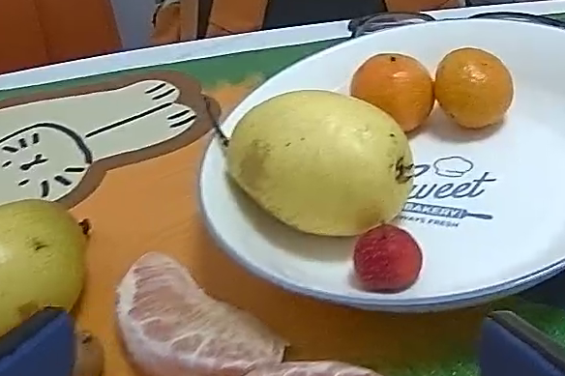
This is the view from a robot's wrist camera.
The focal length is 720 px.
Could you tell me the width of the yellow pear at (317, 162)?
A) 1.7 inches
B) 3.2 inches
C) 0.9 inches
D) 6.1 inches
B
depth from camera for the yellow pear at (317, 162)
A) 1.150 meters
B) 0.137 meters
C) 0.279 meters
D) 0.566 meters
C
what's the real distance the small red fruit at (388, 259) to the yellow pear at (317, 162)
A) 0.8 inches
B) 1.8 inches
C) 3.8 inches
B
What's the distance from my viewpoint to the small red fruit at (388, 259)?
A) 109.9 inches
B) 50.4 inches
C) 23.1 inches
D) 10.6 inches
D
